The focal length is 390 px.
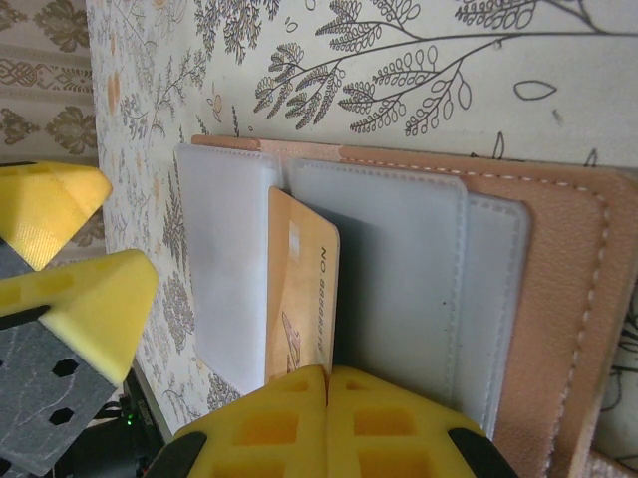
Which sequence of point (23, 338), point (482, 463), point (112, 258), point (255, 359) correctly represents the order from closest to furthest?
point (482, 463), point (23, 338), point (112, 258), point (255, 359)

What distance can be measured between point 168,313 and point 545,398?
10.17 inches

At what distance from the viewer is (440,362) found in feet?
0.254

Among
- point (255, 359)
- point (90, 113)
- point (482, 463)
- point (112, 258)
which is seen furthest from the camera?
point (90, 113)

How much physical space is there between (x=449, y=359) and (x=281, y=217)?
61mm

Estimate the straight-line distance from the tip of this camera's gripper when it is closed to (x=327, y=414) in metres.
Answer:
0.025

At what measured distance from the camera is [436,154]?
0.076 meters

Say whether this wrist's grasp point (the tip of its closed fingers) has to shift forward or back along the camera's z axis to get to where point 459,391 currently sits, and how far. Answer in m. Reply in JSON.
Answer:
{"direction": "back", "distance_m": 0.018}

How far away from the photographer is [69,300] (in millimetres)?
107

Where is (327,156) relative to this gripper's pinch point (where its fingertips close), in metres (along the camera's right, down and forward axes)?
(0.000, -0.057, 0.007)

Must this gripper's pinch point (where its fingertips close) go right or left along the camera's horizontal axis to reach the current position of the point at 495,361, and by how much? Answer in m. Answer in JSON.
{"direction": "right", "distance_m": 0.029}

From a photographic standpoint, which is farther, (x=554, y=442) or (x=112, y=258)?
(x=112, y=258)

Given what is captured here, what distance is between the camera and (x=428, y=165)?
0.075 m

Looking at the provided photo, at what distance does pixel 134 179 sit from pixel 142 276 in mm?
232

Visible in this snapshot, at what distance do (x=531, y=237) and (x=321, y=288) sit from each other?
46 mm

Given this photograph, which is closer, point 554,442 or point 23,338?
point 554,442

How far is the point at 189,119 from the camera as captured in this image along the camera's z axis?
19.7 cm

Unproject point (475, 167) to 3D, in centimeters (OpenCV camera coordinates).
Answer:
(2.7, -1.2, 6.7)

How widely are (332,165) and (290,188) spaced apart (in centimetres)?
2.2

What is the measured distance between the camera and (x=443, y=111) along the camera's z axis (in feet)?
0.244

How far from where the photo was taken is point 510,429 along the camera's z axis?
0.068 m

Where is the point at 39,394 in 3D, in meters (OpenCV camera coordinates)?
(-0.079, 0.044, 0.107)

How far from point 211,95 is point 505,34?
135 millimetres

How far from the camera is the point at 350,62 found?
0.095 m

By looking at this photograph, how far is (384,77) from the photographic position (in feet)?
0.282

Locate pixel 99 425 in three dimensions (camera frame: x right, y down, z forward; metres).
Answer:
(-0.214, 0.180, 0.369)

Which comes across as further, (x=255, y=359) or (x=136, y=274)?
(x=255, y=359)
